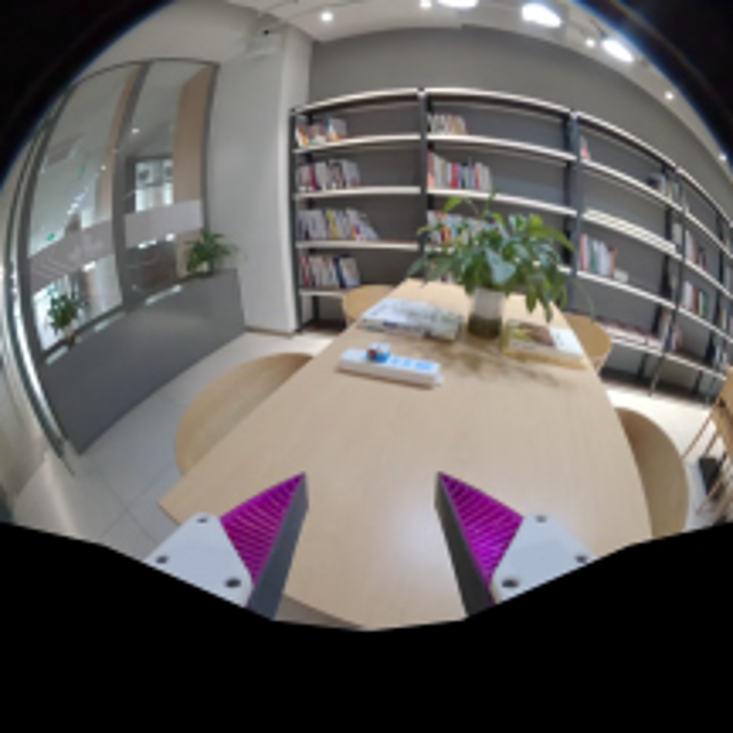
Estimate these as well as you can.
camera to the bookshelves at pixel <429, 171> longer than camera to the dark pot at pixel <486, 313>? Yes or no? yes
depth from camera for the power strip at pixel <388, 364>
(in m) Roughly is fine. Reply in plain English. The power strip at pixel <388, 364> sits 0.56 m from the camera.
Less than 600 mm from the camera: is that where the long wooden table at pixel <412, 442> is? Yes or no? yes
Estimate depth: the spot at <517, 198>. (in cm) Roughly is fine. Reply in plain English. The range from the camera to the spot at <517, 198> is 151 cm.
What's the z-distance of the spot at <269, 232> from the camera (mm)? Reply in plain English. The range from the camera to the spot at <269, 232> is 2165 mm.
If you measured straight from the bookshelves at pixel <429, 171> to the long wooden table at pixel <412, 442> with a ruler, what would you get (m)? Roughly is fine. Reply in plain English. As the crow flies, the bookshelves at pixel <429, 171> to the long wooden table at pixel <412, 442> is 1.91 m.
